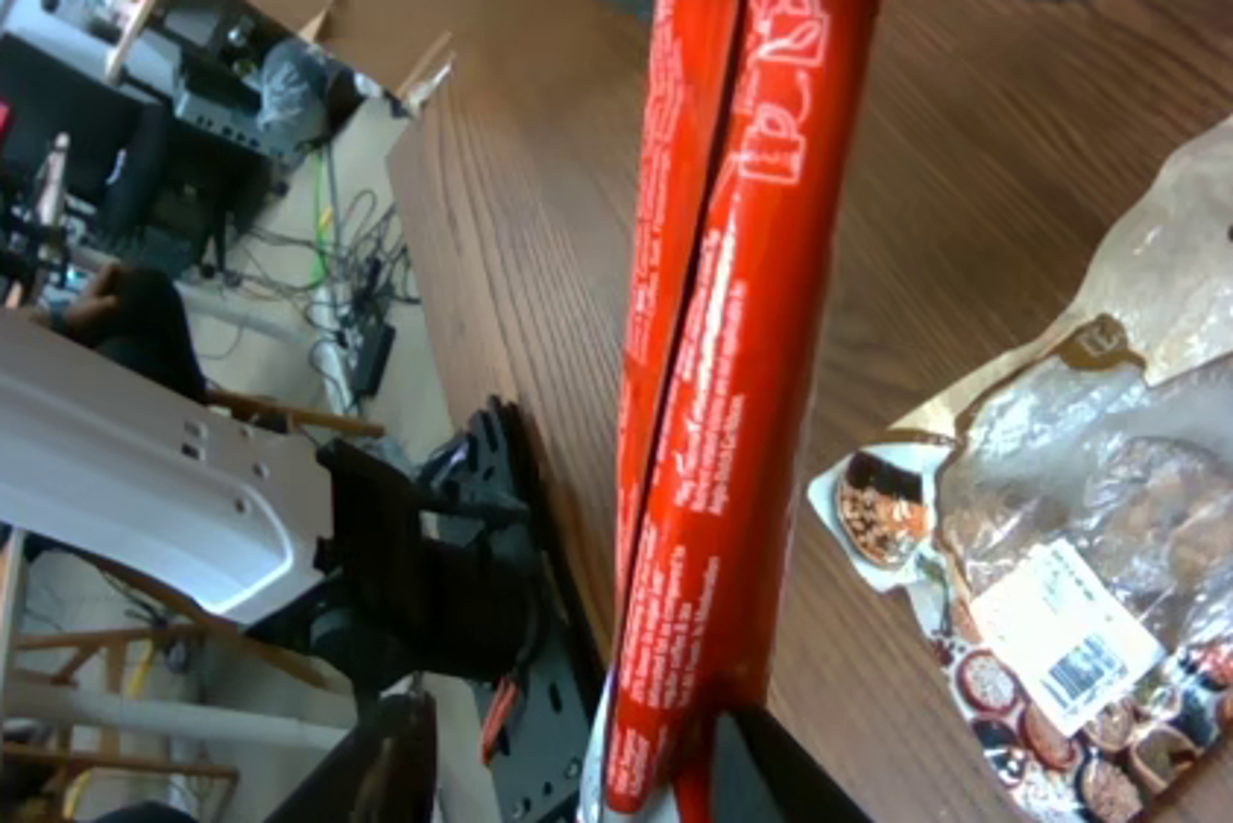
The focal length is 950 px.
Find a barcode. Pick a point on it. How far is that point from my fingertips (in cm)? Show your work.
Where the fingertips would meet: pixel (578, 746), depth ≈ 9.5 cm
Barcode: pixel (1088, 666), depth ≈ 28.8 cm
Ahead = object depth - fingertip depth = 28.8 - 9.5 = 19.3 cm
Right of the fingertips ≈ 15.5 cm
Down from the fingertips ≈ 4.7 cm
Distance = √(ahead² + right² + down²) = √(19.3² + 15.5² + 4.7²) = 25.2 cm
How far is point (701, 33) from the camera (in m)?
0.077
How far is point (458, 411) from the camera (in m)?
0.673
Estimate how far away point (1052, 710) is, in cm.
29.3
